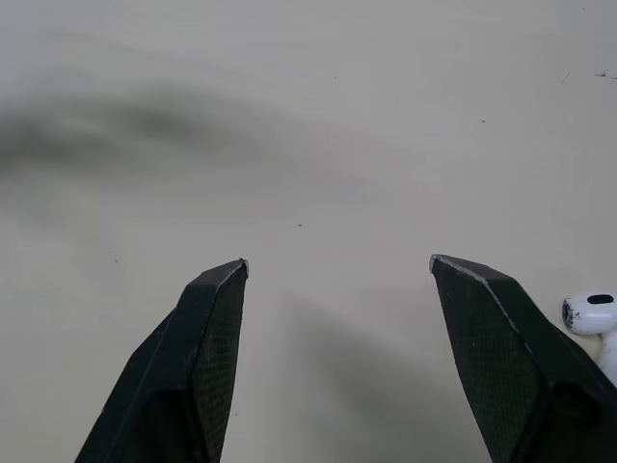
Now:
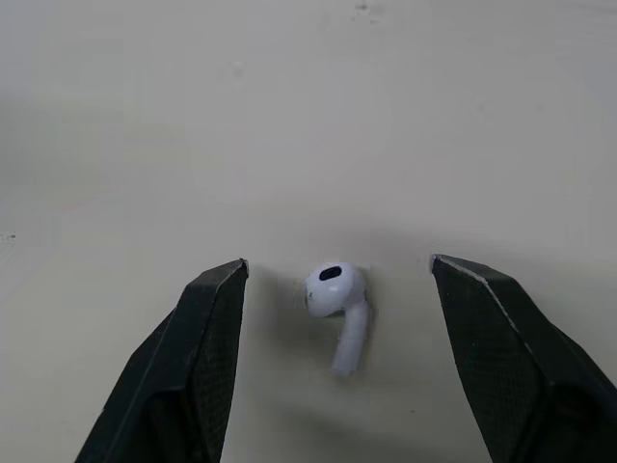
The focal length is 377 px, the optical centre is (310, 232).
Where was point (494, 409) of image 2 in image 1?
on the gripper
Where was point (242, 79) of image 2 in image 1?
[486, 124]
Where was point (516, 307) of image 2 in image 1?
on the gripper
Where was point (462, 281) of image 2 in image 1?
on the gripper
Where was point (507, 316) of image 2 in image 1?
on the gripper
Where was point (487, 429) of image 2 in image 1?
on the gripper
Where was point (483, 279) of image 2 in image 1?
on the gripper
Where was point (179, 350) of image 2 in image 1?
on the gripper
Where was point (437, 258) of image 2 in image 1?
on the gripper
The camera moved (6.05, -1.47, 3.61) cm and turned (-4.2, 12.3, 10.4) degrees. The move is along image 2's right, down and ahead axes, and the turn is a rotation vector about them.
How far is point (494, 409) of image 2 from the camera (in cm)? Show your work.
In image 1: it moves with the camera, so can't triangulate
Depth ~ 7.1 cm
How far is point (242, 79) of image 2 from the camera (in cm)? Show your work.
In image 1: (486, 124)
Lens distortion: small
Corrected for the turn = (486, 124) rotated by (4.2, -12.3, -10.4) degrees = (375, 80)
Disparity in x = 375 - 242 = 133 px
Pixels from centre = 375 - 310 = 65 px
Depth = (focal length * move right - pixels from centre * move ahead) / disparity = (377 * 6.05 - 65 * 3.61) / 133 = (2280.85 - 234.65) / 133 = 2046.2 / 133 = 15.4 cm
